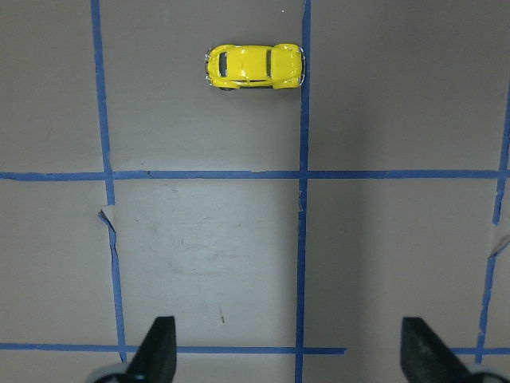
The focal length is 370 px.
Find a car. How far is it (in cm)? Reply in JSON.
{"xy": [234, 67], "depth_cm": 40.6}
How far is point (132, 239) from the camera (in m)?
0.474
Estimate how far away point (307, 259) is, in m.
0.475
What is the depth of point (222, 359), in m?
0.505
